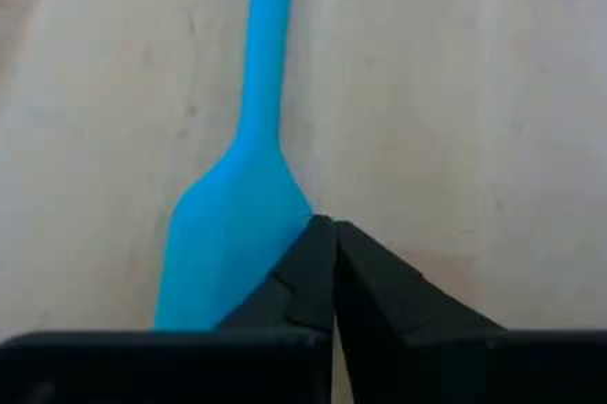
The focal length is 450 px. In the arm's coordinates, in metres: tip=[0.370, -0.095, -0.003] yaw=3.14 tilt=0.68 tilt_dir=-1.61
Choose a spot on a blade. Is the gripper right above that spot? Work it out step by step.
Blade: at (225, 239)
Where the gripper would land: (332, 238)
Offset right in the image ≈ -0.025 m
Offset up in the image ≈ -0.002 m
Image right, in the arm's axes = (cos(yaw), sin(yaw)) = (cos(3.14), sin(3.14)) = (-1.000, 0.002)
Image up, in the arm's axes = (-sin(yaw), cos(yaw)) = (-0.002, -1.000)
Move = offset right × image right + offset up × image up = -0.025 × (-1.000, 0.002) + (-0.002) × (-0.002, -1.000) = (0.025, 0.002) m
Goal = tip + move = (0.370, -0.095) + (0.025, 0.002) = (0.395, -0.093) m
Distance to move = √(0.025² + 0.002²) = 0.025 m
Lined up (within 0.02 m)? 0.025 ≥ 0.02, so no
